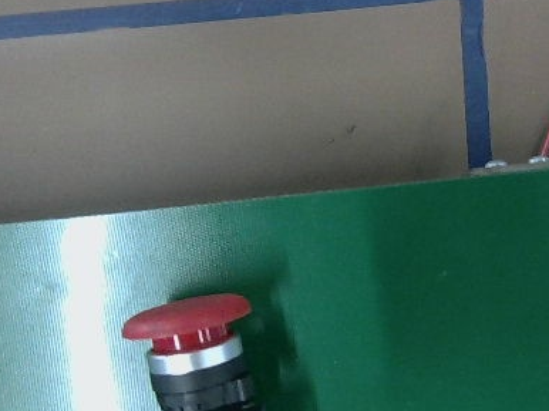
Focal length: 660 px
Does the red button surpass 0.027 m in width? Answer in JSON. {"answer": false}
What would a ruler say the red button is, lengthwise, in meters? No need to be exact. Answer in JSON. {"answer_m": 0.04}
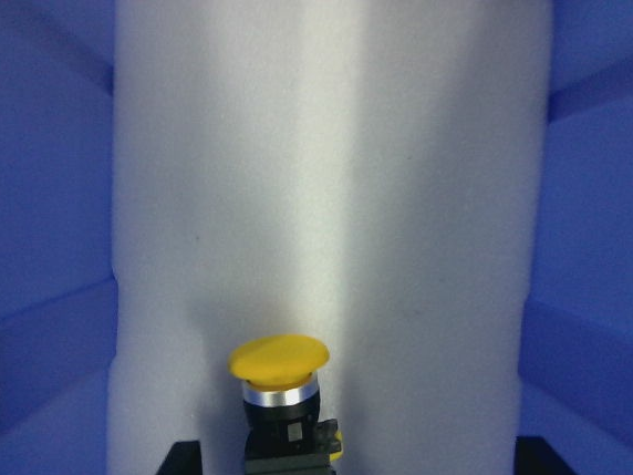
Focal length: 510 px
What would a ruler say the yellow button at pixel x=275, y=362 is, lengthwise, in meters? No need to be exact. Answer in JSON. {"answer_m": 0.04}
